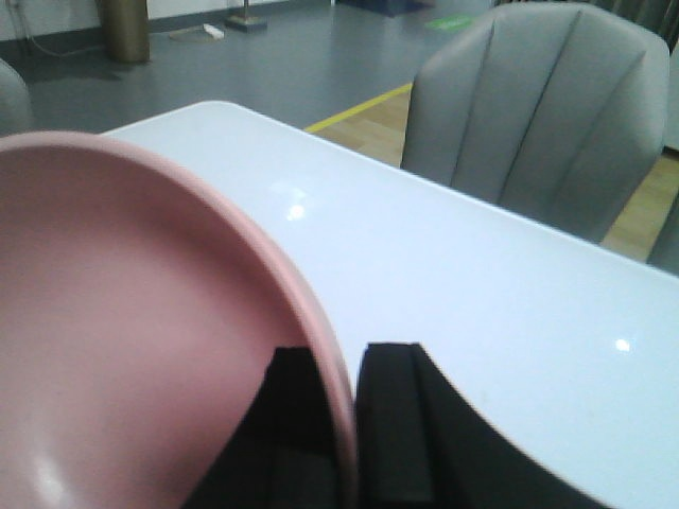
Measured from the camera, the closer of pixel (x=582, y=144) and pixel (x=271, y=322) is pixel (x=271, y=322).
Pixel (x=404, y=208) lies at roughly 66.6 centimeters from the camera.
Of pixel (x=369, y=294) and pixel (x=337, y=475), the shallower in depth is pixel (x=337, y=475).
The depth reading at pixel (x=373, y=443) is 8.6 centimeters.
